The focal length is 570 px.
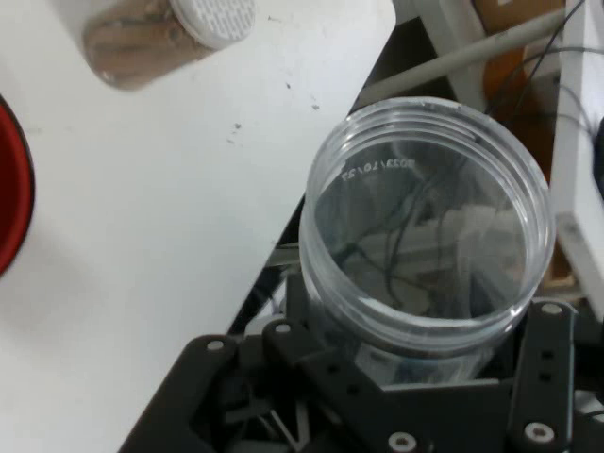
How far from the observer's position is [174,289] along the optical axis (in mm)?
457

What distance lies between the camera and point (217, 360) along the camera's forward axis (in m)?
0.13

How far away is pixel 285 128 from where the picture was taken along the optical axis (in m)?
0.60

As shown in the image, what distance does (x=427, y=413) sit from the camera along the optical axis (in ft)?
0.36

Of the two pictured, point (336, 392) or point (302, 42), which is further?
point (302, 42)

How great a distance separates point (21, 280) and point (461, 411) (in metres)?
0.33

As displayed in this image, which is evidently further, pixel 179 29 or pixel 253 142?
pixel 253 142

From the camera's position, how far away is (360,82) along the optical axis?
0.72m

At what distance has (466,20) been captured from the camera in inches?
49.68

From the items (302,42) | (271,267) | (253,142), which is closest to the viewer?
(253,142)

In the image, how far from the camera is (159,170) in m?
0.46

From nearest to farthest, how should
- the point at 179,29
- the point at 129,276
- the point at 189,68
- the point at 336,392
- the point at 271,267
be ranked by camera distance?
1. the point at 336,392
2. the point at 179,29
3. the point at 129,276
4. the point at 189,68
5. the point at 271,267

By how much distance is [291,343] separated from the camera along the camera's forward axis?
13.4 cm

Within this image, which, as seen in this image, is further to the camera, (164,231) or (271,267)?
(271,267)

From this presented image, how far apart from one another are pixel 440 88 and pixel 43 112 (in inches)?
44.81

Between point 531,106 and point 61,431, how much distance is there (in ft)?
3.76

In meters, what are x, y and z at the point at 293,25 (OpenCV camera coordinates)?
(-0.011, -0.222, 0.632)

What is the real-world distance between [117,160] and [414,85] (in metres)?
0.95

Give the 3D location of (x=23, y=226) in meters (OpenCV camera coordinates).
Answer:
(-0.152, 0.000, 0.313)

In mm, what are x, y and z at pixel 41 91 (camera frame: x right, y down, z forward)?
(-181, -93, 397)

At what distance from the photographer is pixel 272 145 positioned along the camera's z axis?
576 millimetres

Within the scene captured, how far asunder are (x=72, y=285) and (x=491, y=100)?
1.10 meters

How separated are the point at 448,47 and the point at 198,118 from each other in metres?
0.88
